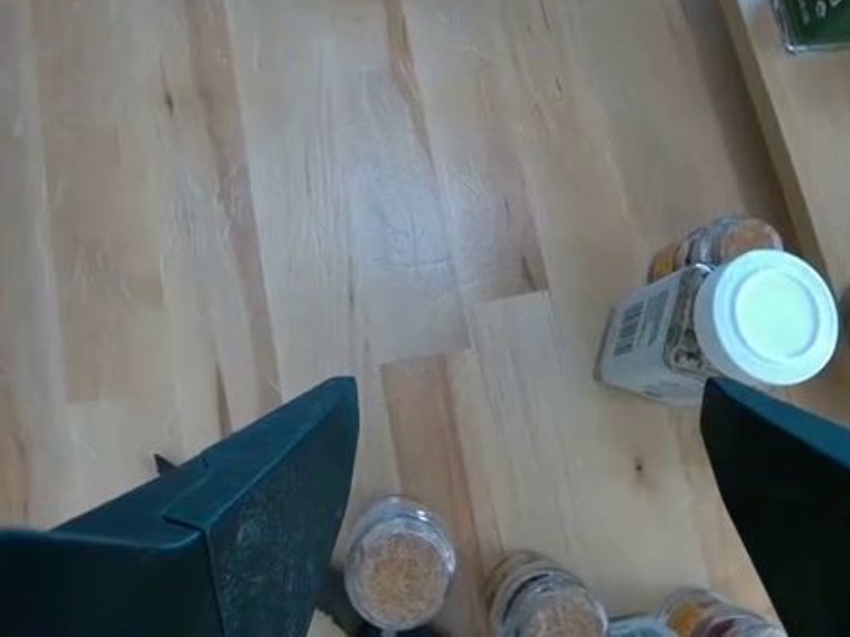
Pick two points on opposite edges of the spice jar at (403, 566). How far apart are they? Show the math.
True size ≈ 3.5 cm
Endpoints: (351, 549), (448, 581)
Size in the image = √((448 − 351)² + (581 − 549)²) = 102 px
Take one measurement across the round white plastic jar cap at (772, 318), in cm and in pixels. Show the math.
True size ≈ 4.6 cm
Endpoints: (695, 318), (837, 318)
Size in the image = 837 − 695 = 142 px
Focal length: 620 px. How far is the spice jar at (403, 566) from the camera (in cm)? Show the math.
Distance from the camera = focal length × true size ÷ size in the image = 620 × 3.5 ÷ 102 = 21.3 cm
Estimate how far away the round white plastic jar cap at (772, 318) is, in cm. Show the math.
Distance from the camera = focal length × true size ÷ size in the image = 620 × 4.6 ÷ 142 = 20.1 cm
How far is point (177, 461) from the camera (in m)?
0.259
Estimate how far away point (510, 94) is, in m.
0.317
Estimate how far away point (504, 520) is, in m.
0.275
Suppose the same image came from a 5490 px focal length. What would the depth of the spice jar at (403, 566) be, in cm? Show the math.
Distance from the camera = focal length × true size ÷ size in the image = 5490 × 3.5 ÷ 102 = 188.4 cm
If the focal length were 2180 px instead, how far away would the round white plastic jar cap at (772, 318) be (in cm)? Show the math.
Distance from the camera = focal length × true size ÷ size in the image = 2180 × 4.6 ÷ 142 = 70.6 cm
